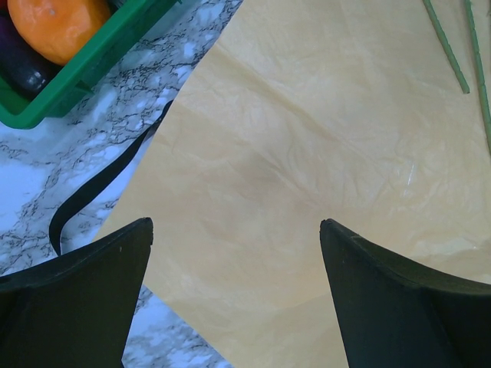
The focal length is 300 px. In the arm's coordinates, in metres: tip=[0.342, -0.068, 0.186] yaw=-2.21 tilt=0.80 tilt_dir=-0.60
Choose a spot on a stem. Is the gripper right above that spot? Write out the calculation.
Stem: at (432, 14)
Where the gripper would land: (249, 193)
Gap right in the image ≈ 0.178 m
Gap up in the image ≈ 0.172 m
Image right, in the arm's axes = (cos(yaw), sin(yaw)) = (cos(-2.21), sin(-2.21)) = (-0.597, -0.803)
Image up, in the arm's axes = (-sin(yaw), cos(yaw)) = (0.803, -0.597)
Move = gap right × image right + gap up × image up = 0.178 × (-0.597, -0.803) + 0.172 × (0.803, -0.597) = (0.032, -0.246) m
Goal = tip + move = (0.342, -0.068) + (0.032, -0.246) = (0.374, -0.314) m
Length of the move = √(0.032² + (-0.246)²) = 0.248 m
Lined up (within 0.02 m)? 0.248 ≥ 0.02, so no
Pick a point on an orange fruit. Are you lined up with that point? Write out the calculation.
Orange fruit: at (57, 27)
Where the gripper would land: (249, 193)
Gap right in the image ≈ -0.157 m
Gap up in the image ≈ 0.145 m
Image right, in the arm's axes = (cos(yaw), sin(yaw)) = (cos(-2.21), sin(-2.21)) = (-0.597, -0.803)
Image up, in the arm's axes = (-sin(yaw), cos(yaw)) = (0.803, -0.597)
Move = gap right × image right + gap up × image up = -0.157 × (-0.597, -0.803) + 0.145 × (0.803, -0.597) = (0.210, 0.040) m
Goal = tip + move = (0.342, -0.068) + (0.210, 0.040) = (0.552, -0.028) m
Length of the move = √(0.210² + 0.040²) = 0.214 m
Lined up (within 0.02 m)? 0.214 ≥ 0.02, so no
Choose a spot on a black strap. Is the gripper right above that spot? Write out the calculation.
Black strap: at (93, 188)
Where the gripper would land: (249, 193)
Gap right in the image ≈ -0.167 m
Gap up in the image ≈ 0.005 m
Image right, in the arm's axes = (cos(yaw), sin(yaw)) = (cos(-2.21), sin(-2.21)) = (-0.597, -0.803)
Image up, in the arm's axes = (-sin(yaw), cos(yaw)) = (0.803, -0.597)
Move = gap right × image right + gap up × image up = -0.167 × (-0.597, -0.803) + 0.005 × (0.803, -0.597) = (0.104, 0.131) m
Goal = tip + move = (0.342, -0.068) + (0.104, 0.131) = (0.446, 0.063) m
Length of the move = √(0.104² + 0.131²) = 0.167 m
Lined up (within 0.02 m)? 0.167 ≥ 0.02, so no
